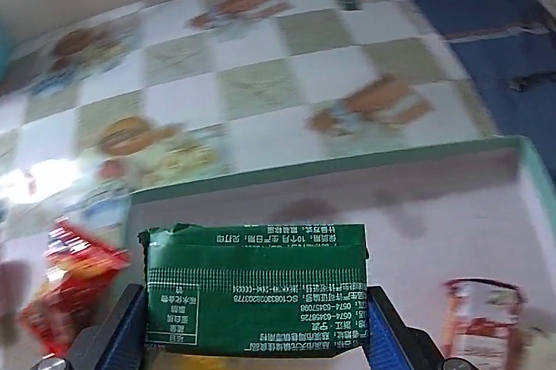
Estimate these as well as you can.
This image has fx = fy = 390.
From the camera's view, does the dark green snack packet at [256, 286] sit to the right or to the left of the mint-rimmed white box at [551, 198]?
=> left
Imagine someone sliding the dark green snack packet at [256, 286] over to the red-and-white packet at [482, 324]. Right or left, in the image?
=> right
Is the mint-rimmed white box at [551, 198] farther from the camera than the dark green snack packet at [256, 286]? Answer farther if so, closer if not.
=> farther
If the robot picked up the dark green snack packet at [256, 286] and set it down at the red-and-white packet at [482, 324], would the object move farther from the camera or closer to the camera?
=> farther
